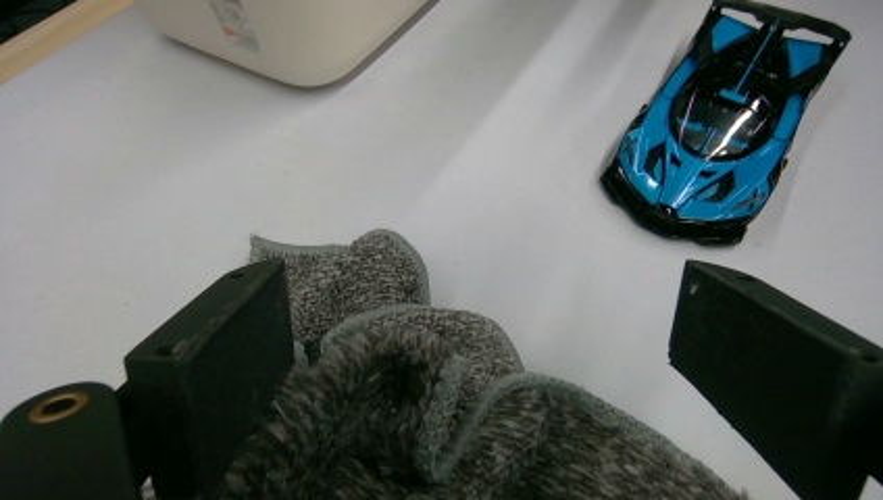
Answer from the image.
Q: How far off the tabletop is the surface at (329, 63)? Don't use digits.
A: Two centimetres.
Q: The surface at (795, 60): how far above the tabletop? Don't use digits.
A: Three centimetres.
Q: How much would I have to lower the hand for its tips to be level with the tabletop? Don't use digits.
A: Eight centimetres.
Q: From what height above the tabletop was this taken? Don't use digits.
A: Eighteen centimetres.
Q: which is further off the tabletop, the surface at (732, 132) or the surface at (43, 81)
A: The surface at (732, 132).
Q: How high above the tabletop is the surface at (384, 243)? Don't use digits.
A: Three centimetres.
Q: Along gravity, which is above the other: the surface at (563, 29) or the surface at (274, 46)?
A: The surface at (274, 46).
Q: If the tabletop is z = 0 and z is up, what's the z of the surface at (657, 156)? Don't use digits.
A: Two centimetres.
